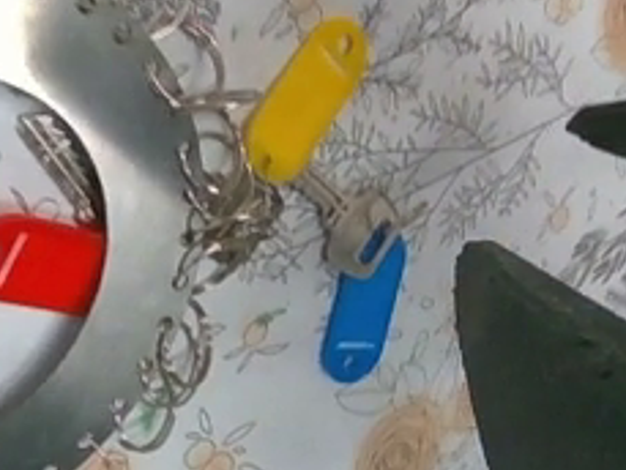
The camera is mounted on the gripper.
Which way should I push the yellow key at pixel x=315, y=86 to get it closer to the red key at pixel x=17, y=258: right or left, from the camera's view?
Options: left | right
left

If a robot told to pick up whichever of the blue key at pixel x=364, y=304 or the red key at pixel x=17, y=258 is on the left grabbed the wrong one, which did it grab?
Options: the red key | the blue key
the blue key

